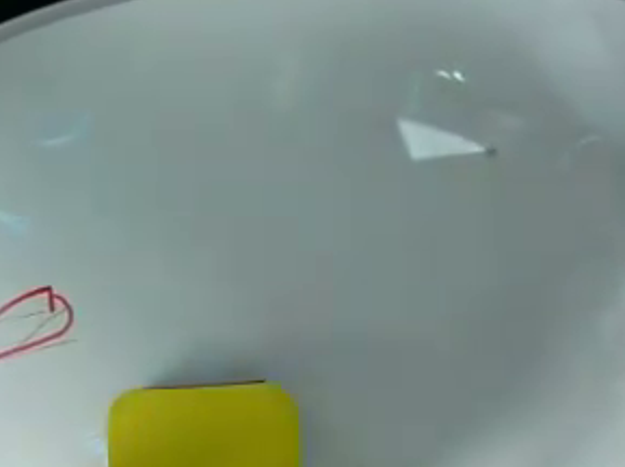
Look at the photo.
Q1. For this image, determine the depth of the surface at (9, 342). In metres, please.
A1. Maybe 0.123 metres.

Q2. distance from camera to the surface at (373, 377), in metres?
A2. The surface at (373, 377) sits about 0.138 metres away.

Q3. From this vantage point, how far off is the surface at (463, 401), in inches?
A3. I'd say 5.5 inches.

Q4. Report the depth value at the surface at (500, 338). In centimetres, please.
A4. The surface at (500, 338) sits about 14.9 centimetres away.

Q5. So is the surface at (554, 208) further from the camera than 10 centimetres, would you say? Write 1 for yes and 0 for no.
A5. 1

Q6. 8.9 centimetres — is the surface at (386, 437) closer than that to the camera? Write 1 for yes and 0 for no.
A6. 0

